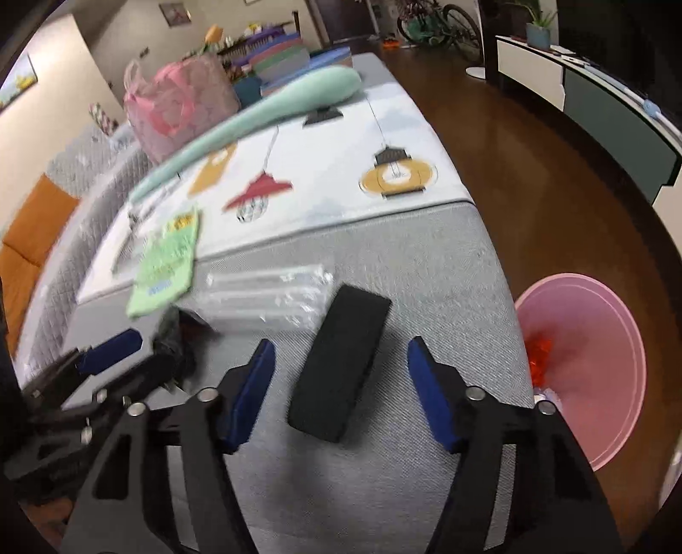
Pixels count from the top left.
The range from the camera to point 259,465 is 111 millimetres.
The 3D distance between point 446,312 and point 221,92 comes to 517 millimetres.
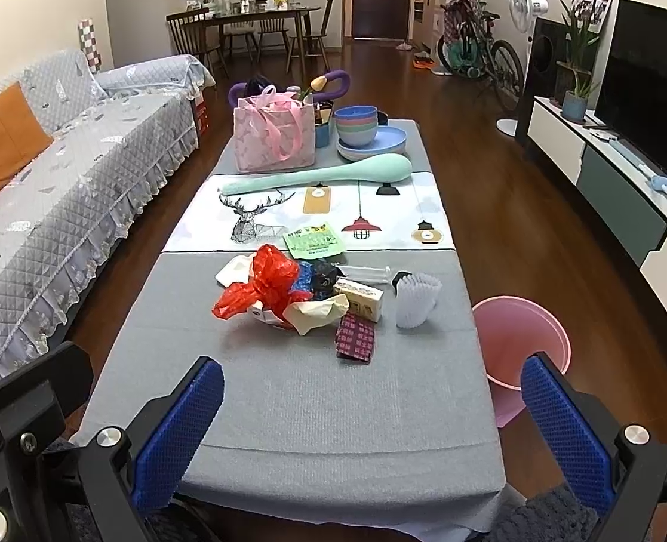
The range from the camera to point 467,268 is 1252 millimetres.
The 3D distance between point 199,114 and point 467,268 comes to 1831 millimetres.
